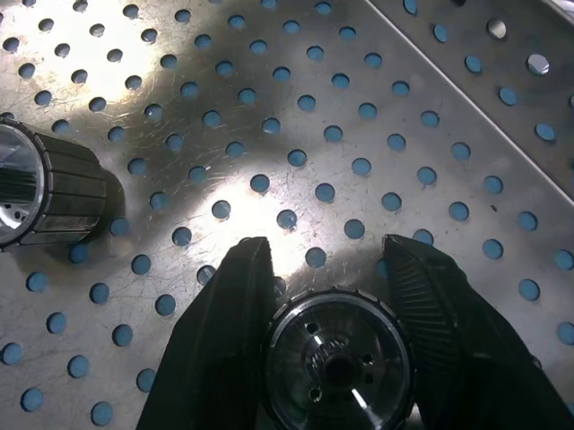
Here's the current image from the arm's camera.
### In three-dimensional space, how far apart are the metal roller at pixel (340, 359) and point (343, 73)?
around 10.0 cm

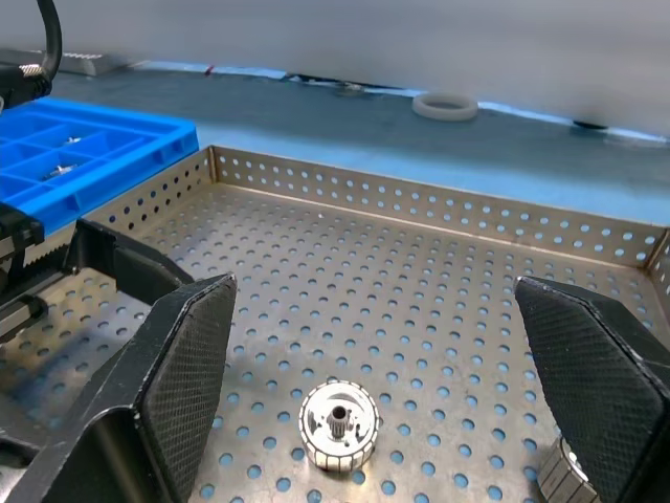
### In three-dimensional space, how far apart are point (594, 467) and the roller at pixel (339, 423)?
around 12.0 cm

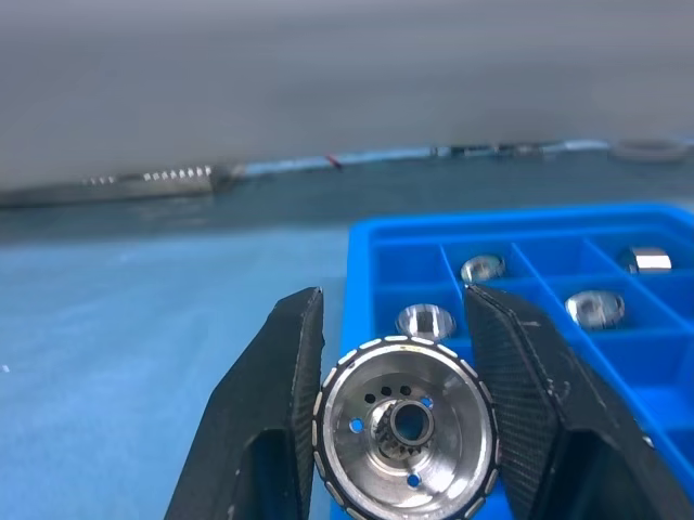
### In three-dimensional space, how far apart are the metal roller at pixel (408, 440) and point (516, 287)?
around 20.6 cm

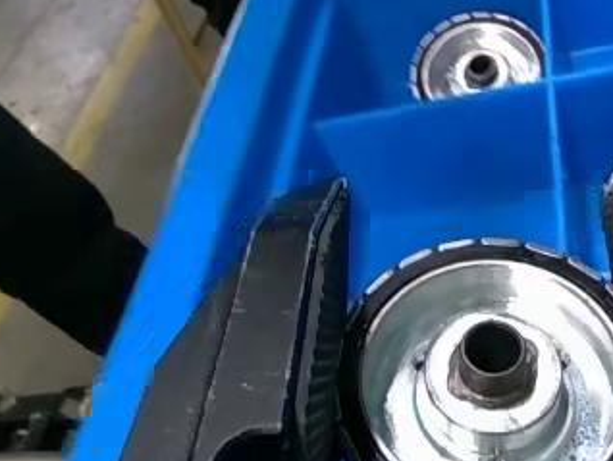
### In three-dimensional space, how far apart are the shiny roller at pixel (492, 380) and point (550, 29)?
around 11.6 cm

